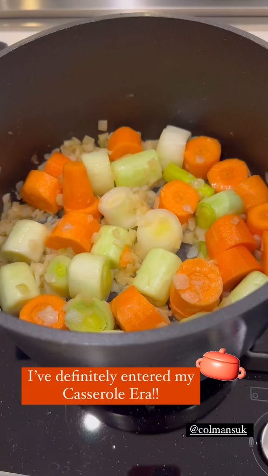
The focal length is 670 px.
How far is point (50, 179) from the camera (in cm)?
42.8
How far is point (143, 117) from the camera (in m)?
0.448
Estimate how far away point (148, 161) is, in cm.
43.3
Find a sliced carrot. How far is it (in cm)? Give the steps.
Pixel: (195, 288)
Endpoints: (177, 318), (210, 261)
Apparent span = sqrt((210 - 177)**2 + (318 - 261)**2) = 66 px
Real span ~ 3.6 cm
Depth = focal length * real span / apparent span = 670 * 3.6 / 66 = 36.5 cm
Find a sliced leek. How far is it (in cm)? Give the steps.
Pixel: (157, 275)
Endpoints: (150, 300), (165, 249)
Apparent span = sqrt((165 - 150)**2 + (300 - 249)**2) = 53 px
Real span ~ 3.1 cm
Depth = focal length * real span / apparent span = 670 * 3.1 / 53 = 39.2 cm
